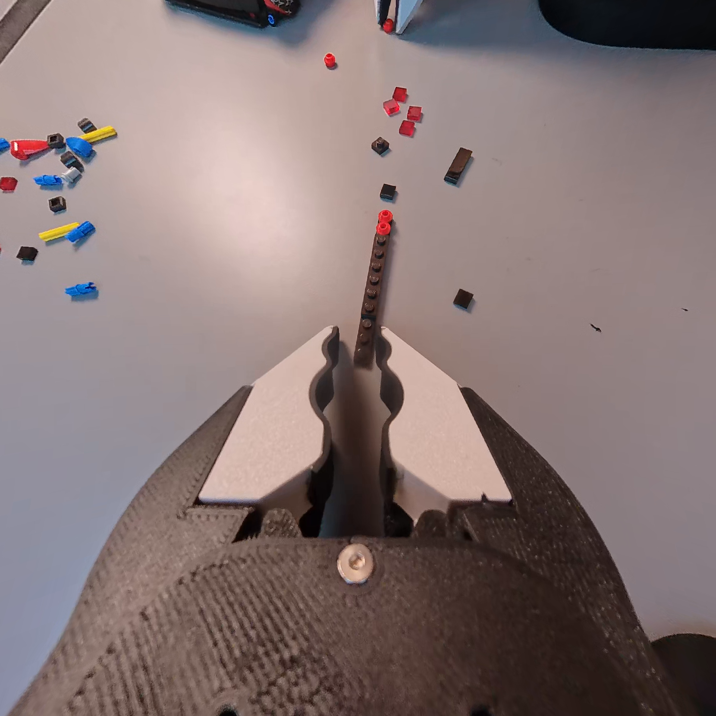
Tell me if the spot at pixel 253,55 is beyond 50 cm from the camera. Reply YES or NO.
NO.

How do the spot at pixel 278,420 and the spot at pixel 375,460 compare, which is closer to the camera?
spot at pixel 278,420

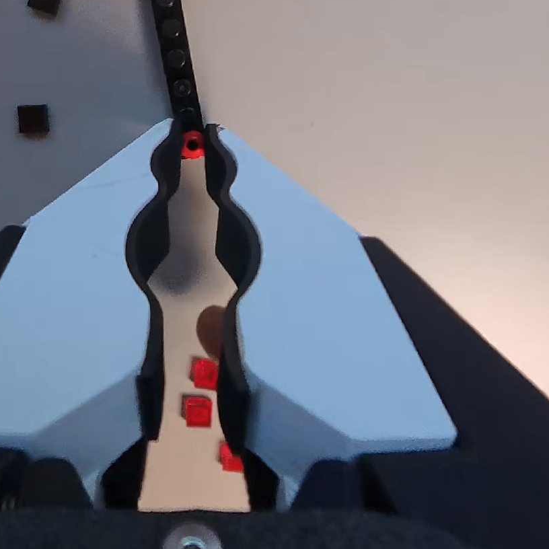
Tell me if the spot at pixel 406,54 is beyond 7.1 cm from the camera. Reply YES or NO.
YES.

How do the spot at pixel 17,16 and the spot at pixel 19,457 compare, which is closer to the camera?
spot at pixel 19,457

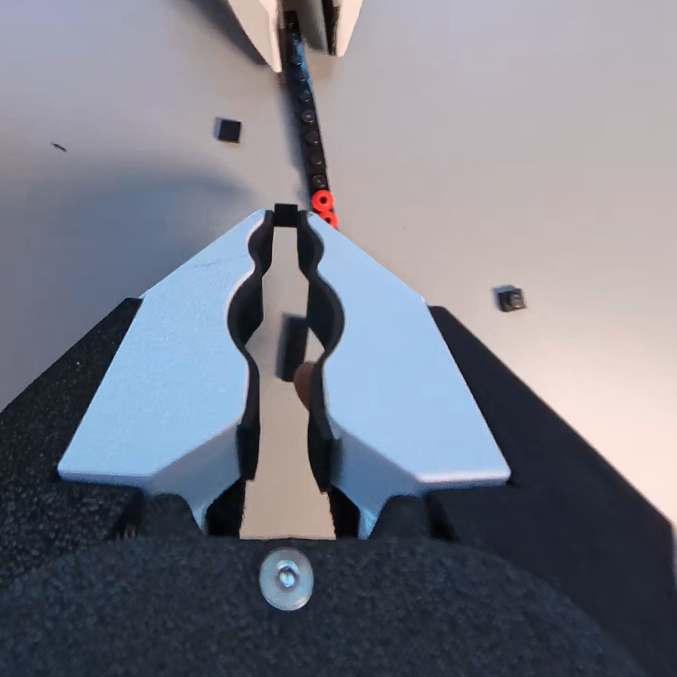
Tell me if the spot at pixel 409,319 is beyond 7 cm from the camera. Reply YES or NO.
YES.

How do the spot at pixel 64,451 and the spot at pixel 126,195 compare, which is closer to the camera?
spot at pixel 64,451

